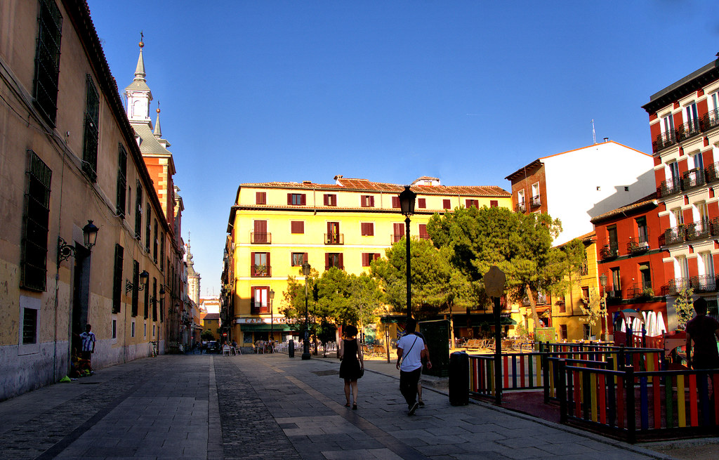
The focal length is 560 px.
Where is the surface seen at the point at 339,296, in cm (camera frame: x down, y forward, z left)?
(504, 4253, 151)

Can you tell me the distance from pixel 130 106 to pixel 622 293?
44015mm

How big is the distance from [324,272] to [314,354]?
15.2 meters

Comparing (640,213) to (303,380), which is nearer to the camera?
(303,380)

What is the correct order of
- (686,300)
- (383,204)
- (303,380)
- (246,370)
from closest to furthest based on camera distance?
(303,380)
(246,370)
(686,300)
(383,204)

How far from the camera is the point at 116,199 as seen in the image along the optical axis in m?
22.3

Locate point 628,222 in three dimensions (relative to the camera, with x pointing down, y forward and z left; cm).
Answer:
(-49, 3928, -1873)

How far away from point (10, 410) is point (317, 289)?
35.5m

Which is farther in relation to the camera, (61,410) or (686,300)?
(686,300)

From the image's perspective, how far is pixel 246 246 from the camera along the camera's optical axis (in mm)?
50500

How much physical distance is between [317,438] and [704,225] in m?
33.1

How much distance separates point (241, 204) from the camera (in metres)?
51.3

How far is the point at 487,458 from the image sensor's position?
21.0ft

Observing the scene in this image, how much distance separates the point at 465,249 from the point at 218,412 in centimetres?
3247

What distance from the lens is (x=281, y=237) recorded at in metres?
51.3

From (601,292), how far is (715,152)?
1313cm

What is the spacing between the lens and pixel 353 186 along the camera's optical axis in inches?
2202

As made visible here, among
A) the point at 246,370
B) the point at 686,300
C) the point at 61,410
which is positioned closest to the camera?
the point at 61,410

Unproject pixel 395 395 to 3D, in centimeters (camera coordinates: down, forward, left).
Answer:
(356, 1215, -78)

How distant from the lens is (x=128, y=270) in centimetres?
2584

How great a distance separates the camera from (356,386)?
33.2 ft

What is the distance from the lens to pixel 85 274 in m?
17.4

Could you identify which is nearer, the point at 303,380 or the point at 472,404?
the point at 472,404
